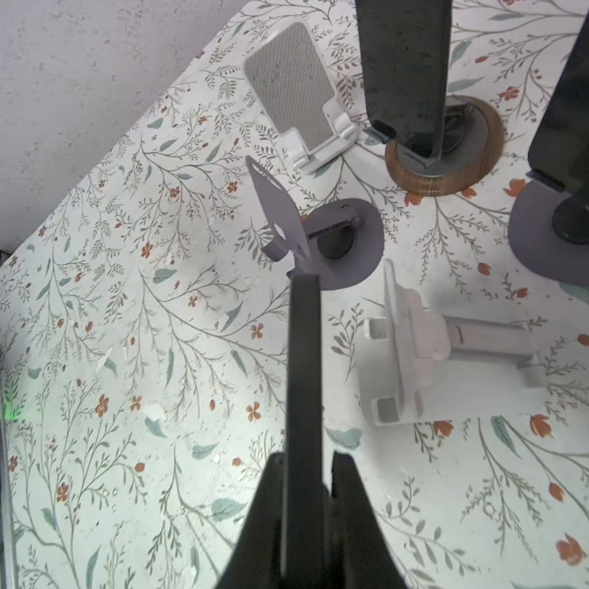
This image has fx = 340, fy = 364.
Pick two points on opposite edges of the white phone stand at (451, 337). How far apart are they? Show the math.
Physical size ≈ 10.9 cm
Edges: (355, 344), (530, 332)
Size in pixels = √((530 − 355)² + (344 − 332)²) = 175 px
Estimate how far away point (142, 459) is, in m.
0.299
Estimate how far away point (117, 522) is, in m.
0.287
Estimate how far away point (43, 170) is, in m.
0.557
